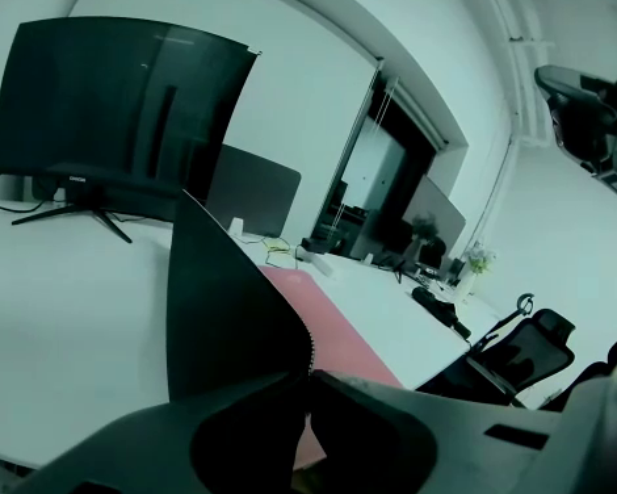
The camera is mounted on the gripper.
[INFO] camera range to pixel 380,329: 42.2 cm
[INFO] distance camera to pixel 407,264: 115.7 cm
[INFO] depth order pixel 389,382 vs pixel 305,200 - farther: pixel 305,200
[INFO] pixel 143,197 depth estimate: 46.1 cm
